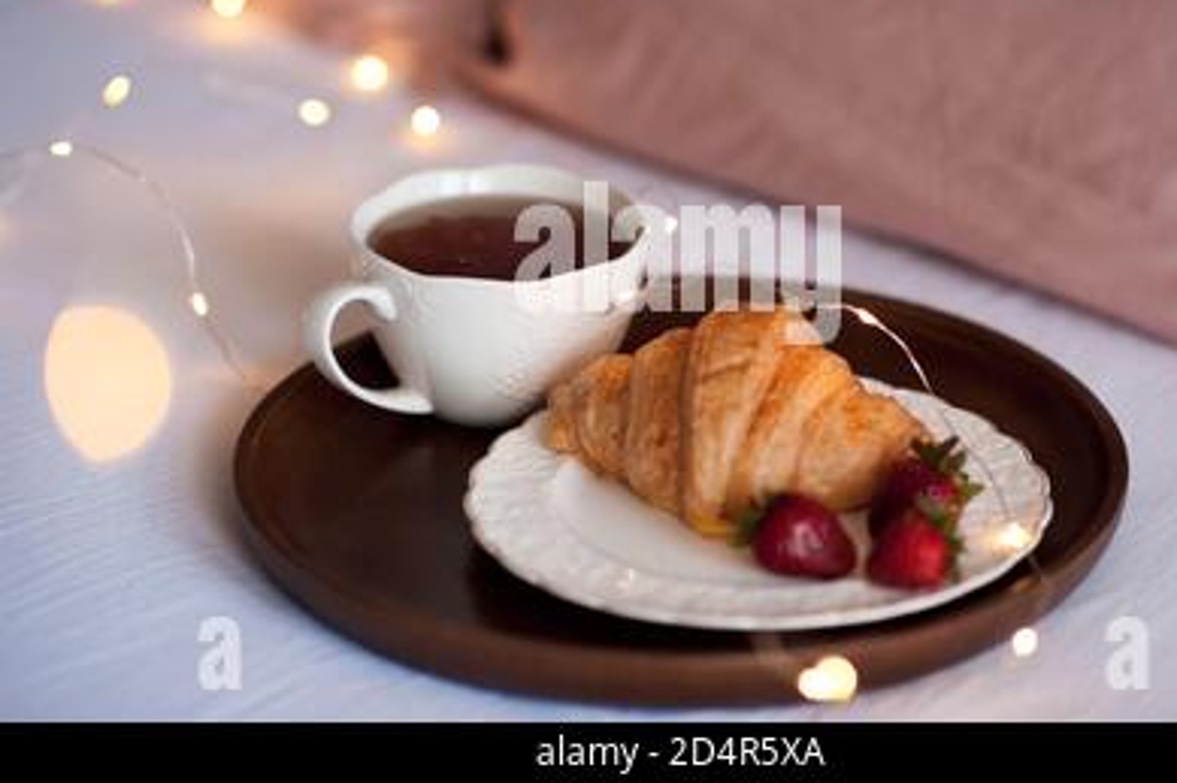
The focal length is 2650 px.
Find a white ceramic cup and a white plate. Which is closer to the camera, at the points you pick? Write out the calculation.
White ceramic cup: at (476, 315), depth ≈ 93.3 cm
White plate: at (712, 572), depth ≈ 84.4 cm
Compare the depths: 84.4 < 93.3
Closer to the camera: white plate
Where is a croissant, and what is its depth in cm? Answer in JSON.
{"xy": [730, 418], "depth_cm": 87.3}
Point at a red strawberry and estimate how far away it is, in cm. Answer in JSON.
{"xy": [803, 539], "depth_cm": 83.2}
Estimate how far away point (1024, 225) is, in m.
1.135
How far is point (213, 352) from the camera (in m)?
1.050
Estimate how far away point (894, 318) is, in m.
1.050
